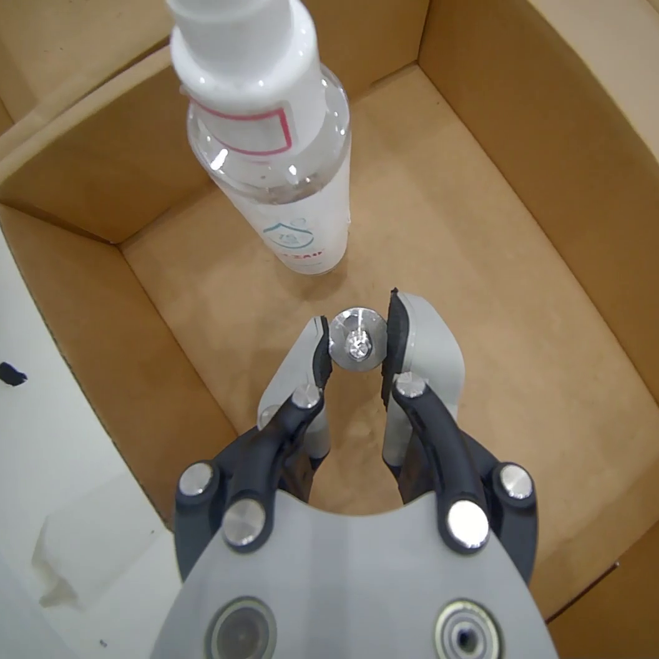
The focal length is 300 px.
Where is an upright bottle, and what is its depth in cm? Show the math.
Position in the image: (279, 169)
Edges: (191, 147), (350, 114)
Size in the image = sqrt((350 - 191)^2 + (147 - 114)^2) = 162 px
Actual size: about 3.9 cm
Depth = focal length * actual size / size in the image = 300 * 3.9 / 162 = 7.2 cm
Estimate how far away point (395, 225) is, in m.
0.163
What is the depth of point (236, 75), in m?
0.048
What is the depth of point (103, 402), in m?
0.095
